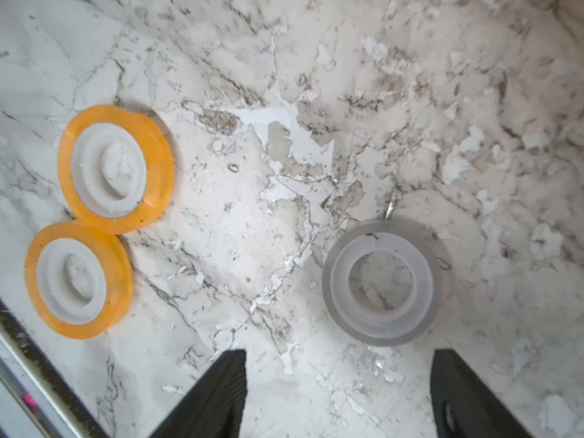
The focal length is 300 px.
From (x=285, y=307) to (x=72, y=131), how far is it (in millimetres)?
120

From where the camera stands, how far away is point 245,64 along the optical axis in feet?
0.417

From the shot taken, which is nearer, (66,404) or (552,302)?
(552,302)

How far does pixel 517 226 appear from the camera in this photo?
10.5 cm

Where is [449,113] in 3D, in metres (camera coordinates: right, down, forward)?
(0.060, -0.037, 0.106)

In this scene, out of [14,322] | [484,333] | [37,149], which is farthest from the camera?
[14,322]

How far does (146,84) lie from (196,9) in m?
0.038

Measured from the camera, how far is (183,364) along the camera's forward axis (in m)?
0.159

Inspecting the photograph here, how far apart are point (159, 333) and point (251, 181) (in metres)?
0.085

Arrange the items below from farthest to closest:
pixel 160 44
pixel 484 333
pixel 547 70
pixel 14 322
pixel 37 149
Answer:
pixel 14 322 → pixel 37 149 → pixel 160 44 → pixel 484 333 → pixel 547 70

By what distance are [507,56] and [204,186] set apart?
0.130m

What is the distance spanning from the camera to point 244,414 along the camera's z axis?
15.2 cm

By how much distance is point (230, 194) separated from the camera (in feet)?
0.453

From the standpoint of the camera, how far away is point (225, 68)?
0.130 meters

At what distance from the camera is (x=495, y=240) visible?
10.9 centimetres

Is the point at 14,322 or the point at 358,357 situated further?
the point at 14,322

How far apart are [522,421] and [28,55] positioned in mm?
267

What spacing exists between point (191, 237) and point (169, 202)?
0.059 ft

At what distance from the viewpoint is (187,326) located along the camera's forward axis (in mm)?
155

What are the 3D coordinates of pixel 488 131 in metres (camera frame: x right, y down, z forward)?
(0.073, -0.030, 0.103)

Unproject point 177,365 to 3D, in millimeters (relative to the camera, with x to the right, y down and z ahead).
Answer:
(-54, 65, 160)

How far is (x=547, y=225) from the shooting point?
102 mm

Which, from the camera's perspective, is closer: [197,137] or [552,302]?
[552,302]
